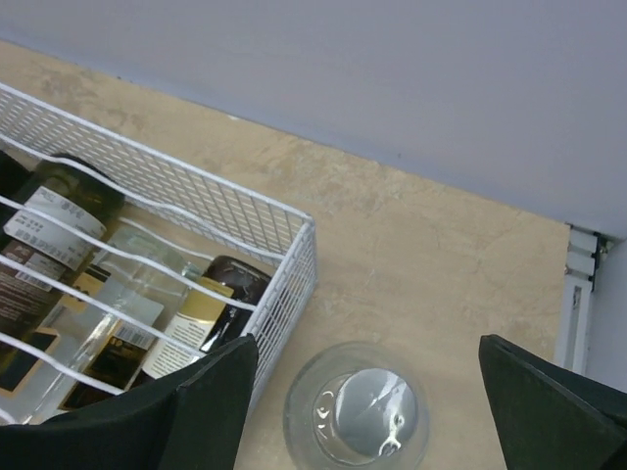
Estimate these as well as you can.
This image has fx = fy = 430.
(1) Tap the wine bottle at (207,323) on its right side, camera view. Does the wine bottle at (207,323) end up farther or closer, relative to the dark bottle at (2,299)?
Solution: closer
(2) When pixel columns are numbered from the right, which object has the smaller column index, the dark bottle at (2,299) or the wine bottle at (207,323)?
Solution: the wine bottle
